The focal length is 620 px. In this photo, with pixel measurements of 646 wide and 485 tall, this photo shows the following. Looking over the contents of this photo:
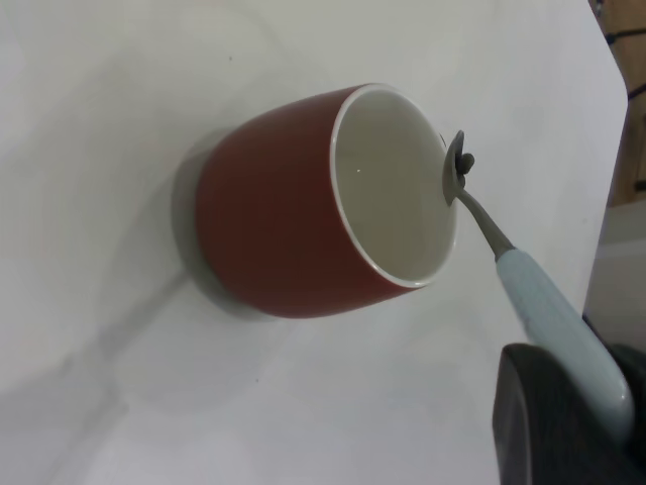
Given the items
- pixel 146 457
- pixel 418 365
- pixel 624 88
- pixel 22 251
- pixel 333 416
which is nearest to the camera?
pixel 22 251

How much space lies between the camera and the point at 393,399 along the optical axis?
1.159 ft

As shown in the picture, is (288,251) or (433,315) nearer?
(288,251)

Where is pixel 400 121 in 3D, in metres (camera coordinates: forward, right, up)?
(0.254, 0.029, 0.053)

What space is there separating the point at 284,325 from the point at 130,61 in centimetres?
13.8

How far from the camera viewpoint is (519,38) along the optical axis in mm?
549

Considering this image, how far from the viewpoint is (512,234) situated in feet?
1.596

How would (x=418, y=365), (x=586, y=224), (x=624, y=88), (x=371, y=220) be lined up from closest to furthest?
(x=371, y=220) → (x=418, y=365) → (x=586, y=224) → (x=624, y=88)

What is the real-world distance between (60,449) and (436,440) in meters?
0.227

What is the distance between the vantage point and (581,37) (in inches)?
26.17

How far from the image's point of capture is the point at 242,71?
1.012ft

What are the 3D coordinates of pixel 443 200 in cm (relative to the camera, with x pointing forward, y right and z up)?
(26.6, 4.9, 2.1)

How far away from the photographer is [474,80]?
0.478 metres

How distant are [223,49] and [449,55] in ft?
0.698

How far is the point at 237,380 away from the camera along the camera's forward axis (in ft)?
0.915

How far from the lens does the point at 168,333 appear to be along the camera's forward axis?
0.845 ft

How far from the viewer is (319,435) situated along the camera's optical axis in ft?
1.014

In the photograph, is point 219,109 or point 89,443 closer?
point 89,443

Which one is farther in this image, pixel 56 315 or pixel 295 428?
pixel 295 428

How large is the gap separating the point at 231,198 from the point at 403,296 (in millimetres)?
160

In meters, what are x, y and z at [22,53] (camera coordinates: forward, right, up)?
(0.233, -0.115, 0.073)

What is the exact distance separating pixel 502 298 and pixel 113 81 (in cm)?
31.4

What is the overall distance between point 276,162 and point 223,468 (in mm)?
134
